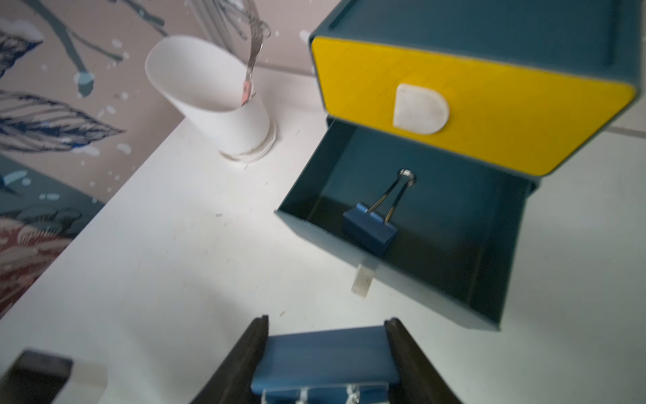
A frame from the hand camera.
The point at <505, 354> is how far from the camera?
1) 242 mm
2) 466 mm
1
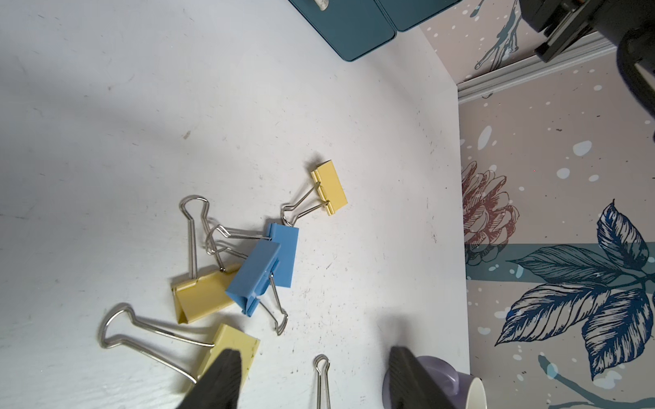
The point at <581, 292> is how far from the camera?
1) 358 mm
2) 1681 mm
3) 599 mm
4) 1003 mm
3
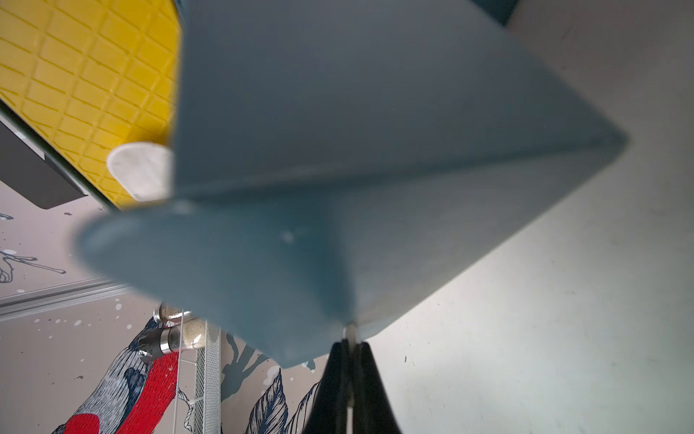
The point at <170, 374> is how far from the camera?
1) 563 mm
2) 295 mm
1
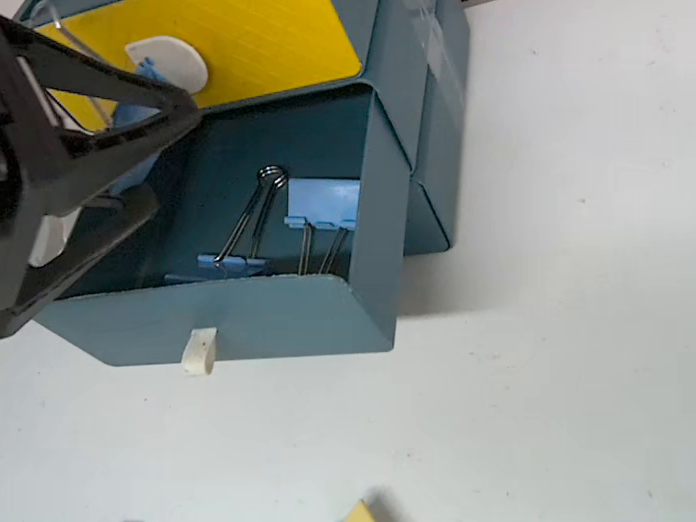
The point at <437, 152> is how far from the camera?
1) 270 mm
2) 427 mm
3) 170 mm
2
